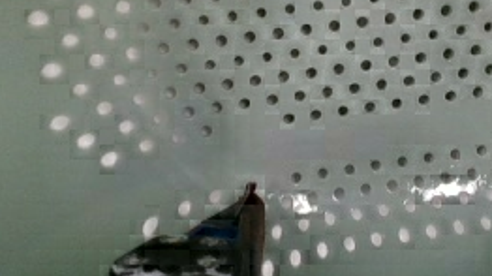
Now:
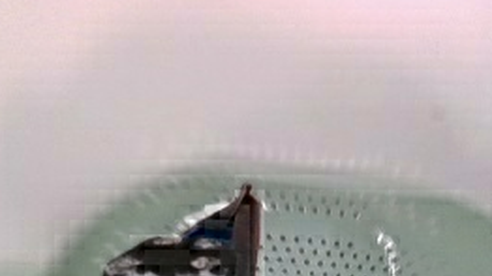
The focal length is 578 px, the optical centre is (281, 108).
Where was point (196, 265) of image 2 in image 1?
on the gripper
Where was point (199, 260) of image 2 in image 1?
on the gripper
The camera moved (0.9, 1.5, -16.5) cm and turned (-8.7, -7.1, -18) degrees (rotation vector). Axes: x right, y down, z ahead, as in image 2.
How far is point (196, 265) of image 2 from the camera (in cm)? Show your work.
Match in image 1: it moves with the camera, so can't triangulate
Estimated depth ≈ 11.4 cm
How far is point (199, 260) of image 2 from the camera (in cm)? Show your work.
Match in image 1: it moves with the camera, so can't triangulate
Estimated depth ≈ 11.7 cm
